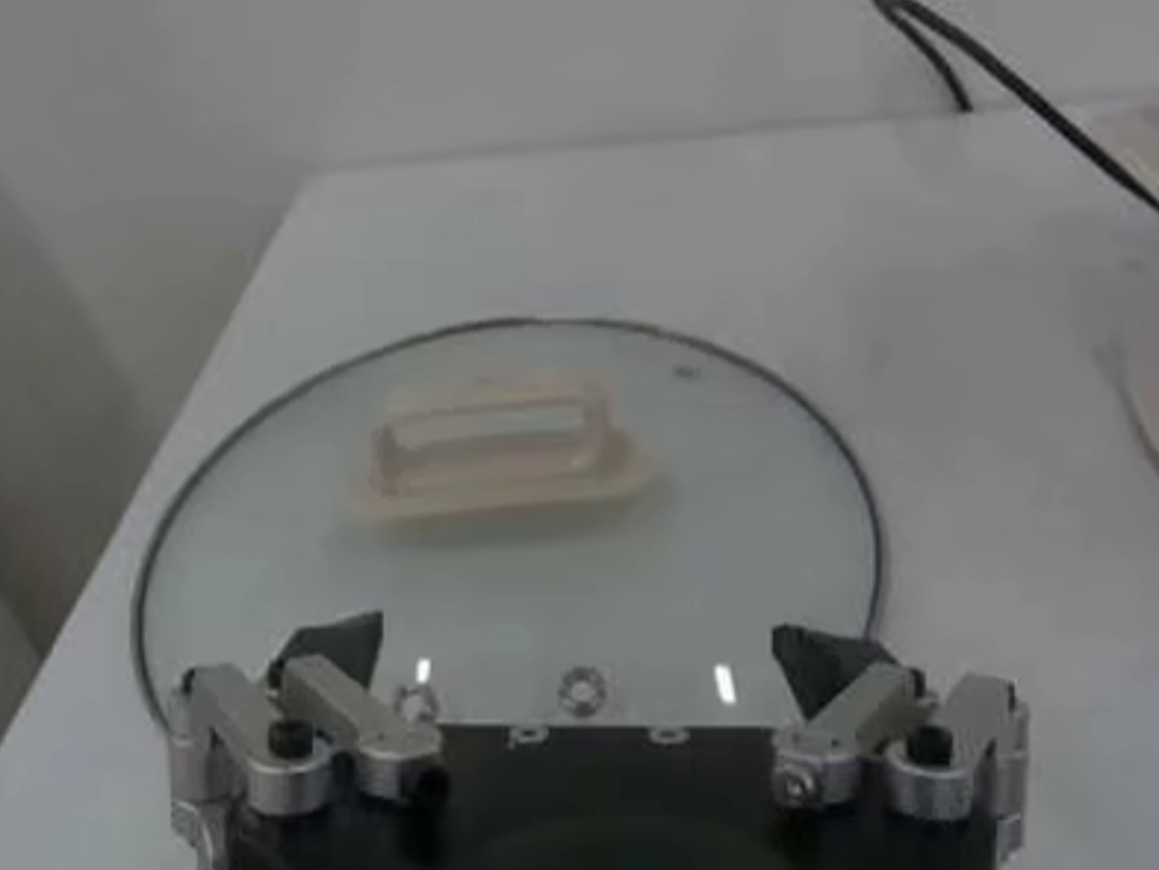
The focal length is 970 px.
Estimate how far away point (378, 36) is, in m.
0.626
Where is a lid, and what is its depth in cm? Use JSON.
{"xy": [594, 606], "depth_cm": 34.1}
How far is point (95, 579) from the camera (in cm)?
38.3
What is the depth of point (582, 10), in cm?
61.8
